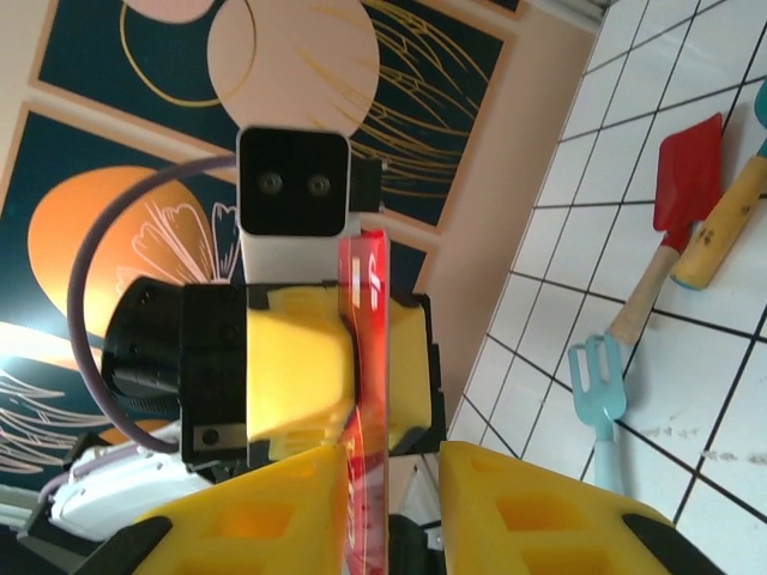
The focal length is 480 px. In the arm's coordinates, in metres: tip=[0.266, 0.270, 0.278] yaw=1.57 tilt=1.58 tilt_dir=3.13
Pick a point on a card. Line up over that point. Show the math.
Card: pixel (366, 359)
Spot straight below the gripper: right of the picture
Error right in the picture ≈ 0.011 m (measured in the arm's xy plane; from this camera angle, the point appears left of the landing spot)
Error up in the picture ≈ 0.015 m
Picture right, in the arm's axes = (cos(yaw), sin(yaw)) = (cos(1.57), sin(1.57)) = (0.001, 1.000)
Picture up, in the arm's axes = (-sin(yaw), cos(yaw)) = (-1.000, 0.001)
Move = error right * picture right + error up * picture up = 0.011 * (0.001, 1.000) + 0.015 * (-1.000, 0.001) = (-0.015, 0.011) m
Goal = tip + move = (0.266, 0.270) + (-0.015, 0.011) = (0.251, 0.281) m
Length of the move = sqrt((-0.015)^2 + 0.011^2) = 0.019 m
Lined up before moving (within 0.02 m)? 0.019 < 0.02, so yes
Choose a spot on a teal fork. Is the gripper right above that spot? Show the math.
Teal fork: pixel (599, 383)
Spot straight below the gripper: right of the picture
Error right in the picture ≈ -0.092 m
Error up in the picture ≈ 0.260 m
Picture right, in the arm's axes = (cos(yaw), sin(yaw)) = (cos(1.57), sin(1.57)) = (0.001, 1.000)
Picture up, in the arm's axes = (-sin(yaw), cos(yaw)) = (-1.000, 0.001)
Move = error right * picture right + error up * picture up = -0.092 * (0.001, 1.000) + 0.260 * (-1.000, 0.001) = (-0.260, -0.092) m
Goal = tip + move = (0.266, 0.270) + (-0.260, -0.092) = (0.006, 0.178) m
Length of the move = sqrt((-0.260)^2 + (-0.092)^2) = 0.276 m
Lined up (within 0.02 m)? 0.276 >= 0.02, so no
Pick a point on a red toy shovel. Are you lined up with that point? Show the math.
Red toy shovel: pixel (689, 186)
Spot straight below the gripper: right of the picture
Error right in the picture ≈ 0.078 m (measured in the arm's xy plane; from this camera angle, the point appears left of the landing spot)
Error up in the picture ≈ 0.325 m
Picture right, in the arm's axes = (cos(yaw), sin(yaw)) = (cos(1.57), sin(1.57)) = (0.001, 1.000)
Picture up, in the arm's axes = (-sin(yaw), cos(yaw)) = (-1.000, 0.001)
Move = error right * picture right + error up * picture up = 0.078 * (0.001, 1.000) + 0.325 * (-1.000, 0.001) = (-0.325, 0.078) m
Goal = tip + move = (0.266, 0.270) + (-0.325, 0.078) = (-0.059, 0.348) m
Length of the move = sqrt((-0.325)^2 + 0.078^2) = 0.334 m
Lined up (within 0.02 m)? 0.334 >= 0.02, so no
